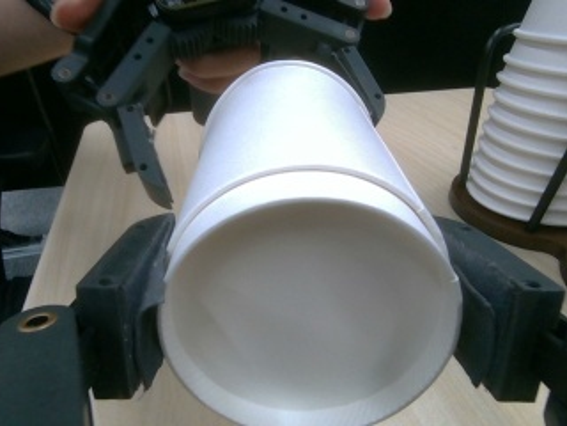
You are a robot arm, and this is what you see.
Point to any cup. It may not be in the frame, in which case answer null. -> [312, 311]
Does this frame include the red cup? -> No.
